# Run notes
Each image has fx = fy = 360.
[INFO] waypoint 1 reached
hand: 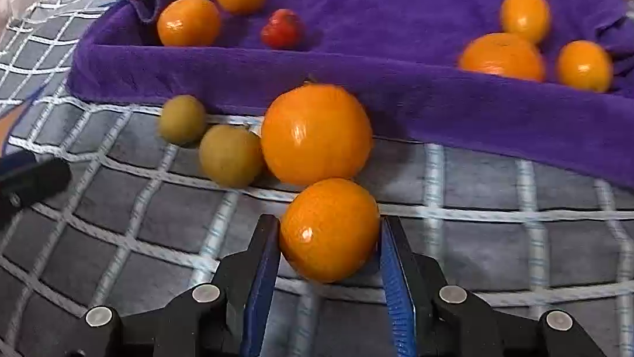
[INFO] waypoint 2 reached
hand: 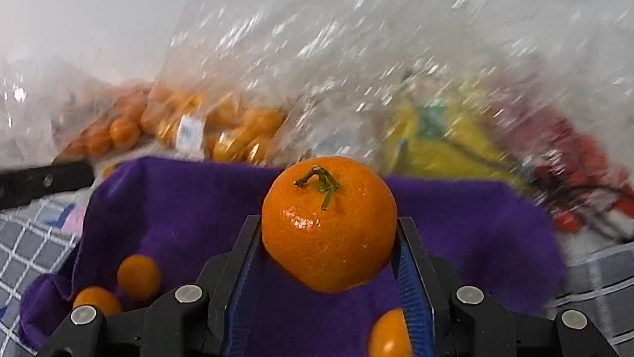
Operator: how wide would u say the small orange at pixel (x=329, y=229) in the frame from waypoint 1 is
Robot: Maybe 34 millimetres.
